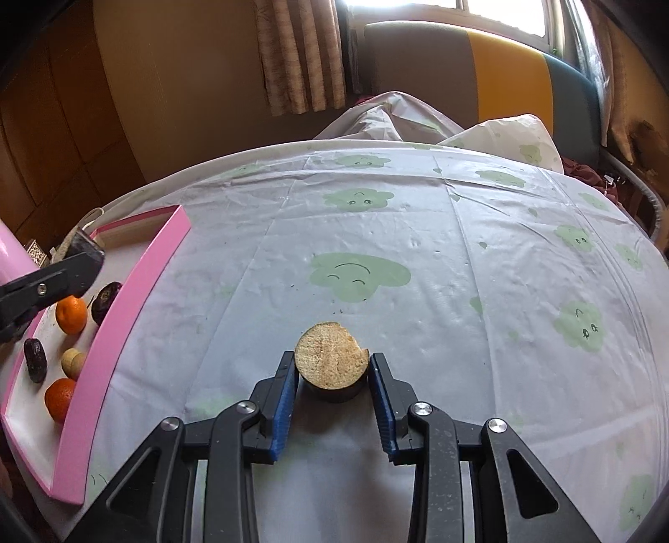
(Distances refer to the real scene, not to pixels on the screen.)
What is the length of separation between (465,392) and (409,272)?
8.8 cm

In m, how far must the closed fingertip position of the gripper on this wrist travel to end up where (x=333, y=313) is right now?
0.035

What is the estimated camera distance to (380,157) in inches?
11.66

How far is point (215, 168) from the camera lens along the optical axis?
333mm

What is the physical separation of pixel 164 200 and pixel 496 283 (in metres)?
0.405

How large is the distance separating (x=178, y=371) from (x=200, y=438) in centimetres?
9.2

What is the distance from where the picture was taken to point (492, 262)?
0.543 feet

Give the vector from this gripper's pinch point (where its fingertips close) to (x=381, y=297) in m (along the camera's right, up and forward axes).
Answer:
(0.030, 0.033, 0.030)

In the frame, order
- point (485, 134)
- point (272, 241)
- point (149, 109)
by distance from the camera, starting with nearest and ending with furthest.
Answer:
point (272, 241), point (485, 134), point (149, 109)

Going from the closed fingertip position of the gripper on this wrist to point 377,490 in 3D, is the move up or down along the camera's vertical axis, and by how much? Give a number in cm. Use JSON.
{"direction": "down", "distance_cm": 5.1}

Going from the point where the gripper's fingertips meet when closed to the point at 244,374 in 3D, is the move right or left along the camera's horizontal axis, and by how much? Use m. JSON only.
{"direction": "left", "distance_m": 0.051}

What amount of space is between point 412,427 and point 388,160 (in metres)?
0.304

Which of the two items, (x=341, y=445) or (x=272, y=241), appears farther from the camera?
(x=272, y=241)

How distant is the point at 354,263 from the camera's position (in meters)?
0.182

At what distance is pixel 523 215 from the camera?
0.197m

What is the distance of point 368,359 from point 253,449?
0.063 m

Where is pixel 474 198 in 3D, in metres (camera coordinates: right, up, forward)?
(0.146, 0.095, 0.221)

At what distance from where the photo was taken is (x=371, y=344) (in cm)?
13.8

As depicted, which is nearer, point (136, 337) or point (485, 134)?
point (136, 337)

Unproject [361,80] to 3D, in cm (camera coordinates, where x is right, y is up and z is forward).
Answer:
(12.0, 84.7, 76.6)

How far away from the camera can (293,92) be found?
2.375ft

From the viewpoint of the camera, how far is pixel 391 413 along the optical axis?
3.08 inches

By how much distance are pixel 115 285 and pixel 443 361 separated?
10.14 inches

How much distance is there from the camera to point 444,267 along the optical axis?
0.168 m

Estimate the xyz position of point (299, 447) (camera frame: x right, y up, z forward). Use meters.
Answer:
(-0.015, -0.073, 0.105)

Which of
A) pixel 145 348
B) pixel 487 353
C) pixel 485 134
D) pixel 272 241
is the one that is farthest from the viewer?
pixel 485 134
